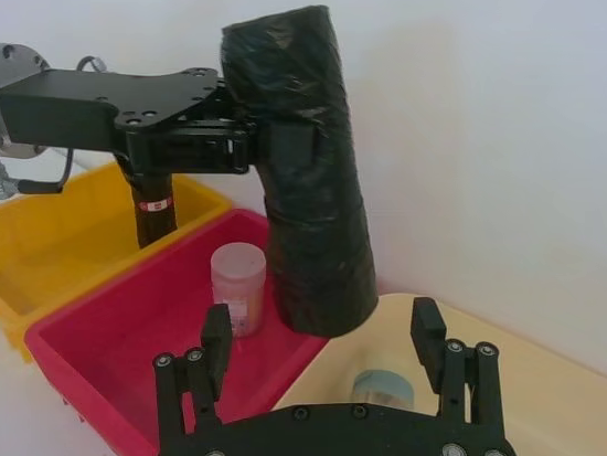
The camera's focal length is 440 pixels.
depth of the bag at <308, 207>
Answer: about 7.5 inches
Measure the straight-line distance from point <315, 284> to point <538, 141>.
Answer: about 7.5 inches
What is the true 3D distance from the bag at <308, 207> to point <60, 45>?
Answer: about 21.2 inches
At what distance from the camera does point <379, 192> appear?
Answer: about 14.9 inches
i need the depth for point <261, 94>
Answer: about 6.8 inches
